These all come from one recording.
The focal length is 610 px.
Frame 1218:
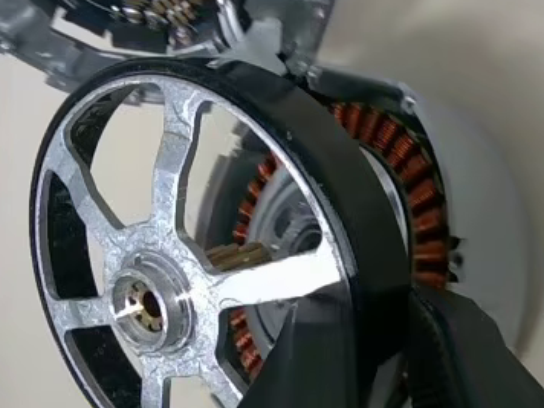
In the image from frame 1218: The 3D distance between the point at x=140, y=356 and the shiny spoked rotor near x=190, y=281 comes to 2.1 centimeters.
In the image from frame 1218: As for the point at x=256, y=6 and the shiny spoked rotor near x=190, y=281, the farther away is the point at x=256, y=6.
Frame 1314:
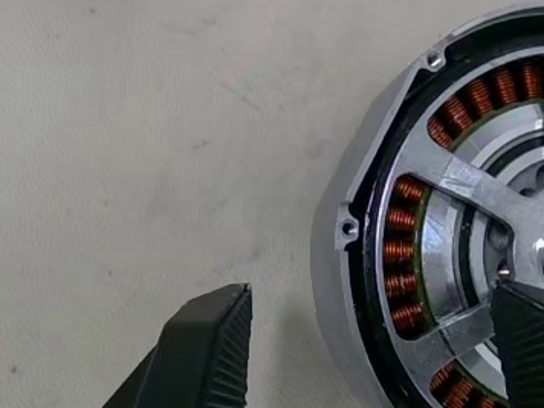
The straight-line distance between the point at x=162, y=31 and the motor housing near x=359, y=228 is 6.0 centimeters.
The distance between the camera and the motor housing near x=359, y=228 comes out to 10.4 centimeters.
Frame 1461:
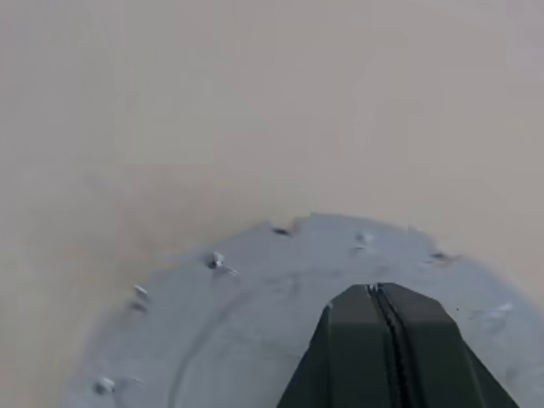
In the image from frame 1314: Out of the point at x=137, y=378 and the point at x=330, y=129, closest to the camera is the point at x=137, y=378.
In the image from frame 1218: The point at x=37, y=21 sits 14.8 centimeters from the camera.
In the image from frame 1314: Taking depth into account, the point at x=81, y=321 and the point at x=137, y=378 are 5.0 centimeters apart.
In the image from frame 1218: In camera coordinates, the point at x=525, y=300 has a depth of 12.0 centimeters.
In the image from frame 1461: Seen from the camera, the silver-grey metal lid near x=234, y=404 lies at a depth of 9.3 centimeters.
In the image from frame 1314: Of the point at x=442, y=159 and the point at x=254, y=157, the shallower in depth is the point at x=442, y=159.
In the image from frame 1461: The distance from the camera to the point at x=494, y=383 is 6.8 centimeters.
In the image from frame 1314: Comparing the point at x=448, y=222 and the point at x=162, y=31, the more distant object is the point at x=162, y=31.
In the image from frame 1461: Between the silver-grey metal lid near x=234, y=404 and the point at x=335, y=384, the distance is 3.3 centimeters.
